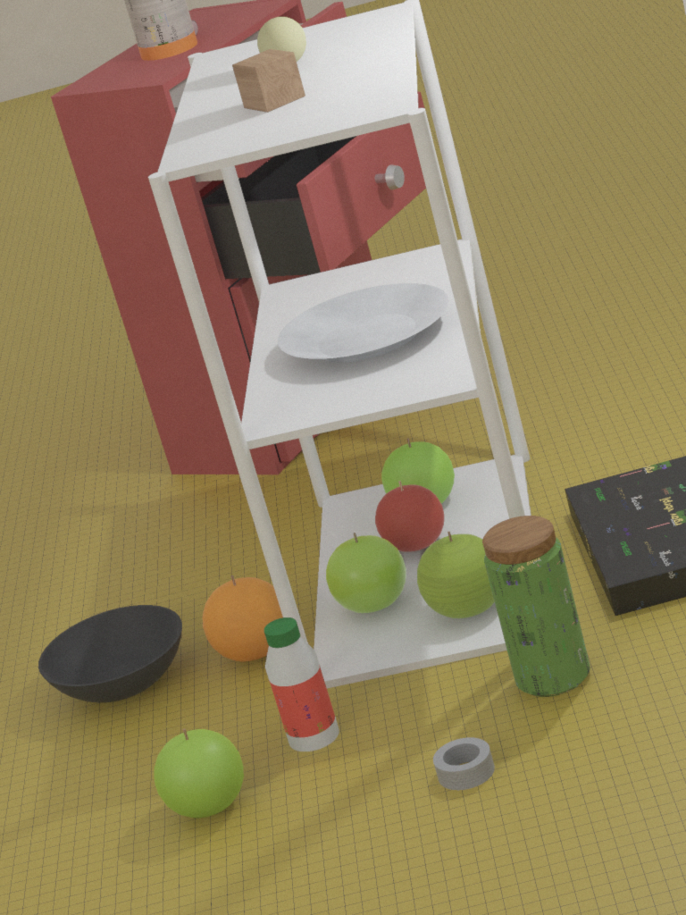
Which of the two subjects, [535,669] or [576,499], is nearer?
[535,669]

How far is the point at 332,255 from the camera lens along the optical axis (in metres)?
2.31

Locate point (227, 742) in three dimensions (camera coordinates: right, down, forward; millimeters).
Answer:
(-99, 245, 1847)

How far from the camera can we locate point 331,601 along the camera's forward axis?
7.008 ft

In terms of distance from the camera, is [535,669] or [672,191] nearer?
[535,669]

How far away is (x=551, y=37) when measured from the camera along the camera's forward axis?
3867 millimetres

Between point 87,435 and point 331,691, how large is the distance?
0.83m

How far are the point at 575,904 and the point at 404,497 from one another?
62.6 cm

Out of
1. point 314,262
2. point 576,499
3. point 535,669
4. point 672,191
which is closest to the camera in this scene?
point 535,669

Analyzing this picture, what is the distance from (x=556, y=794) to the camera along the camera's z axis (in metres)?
1.75

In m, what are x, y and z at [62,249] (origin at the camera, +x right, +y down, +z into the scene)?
(-0.452, -0.335, 3.464)

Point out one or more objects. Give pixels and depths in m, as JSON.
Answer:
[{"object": "plate", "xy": [363, 323], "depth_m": 2.073}]

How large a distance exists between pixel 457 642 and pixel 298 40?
1.897 ft

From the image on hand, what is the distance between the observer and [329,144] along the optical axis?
8.376 ft

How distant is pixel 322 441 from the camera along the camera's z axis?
2.52 metres

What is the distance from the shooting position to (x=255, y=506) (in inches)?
75.40

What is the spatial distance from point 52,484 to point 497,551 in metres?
0.91

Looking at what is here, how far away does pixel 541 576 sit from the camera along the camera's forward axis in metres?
1.84
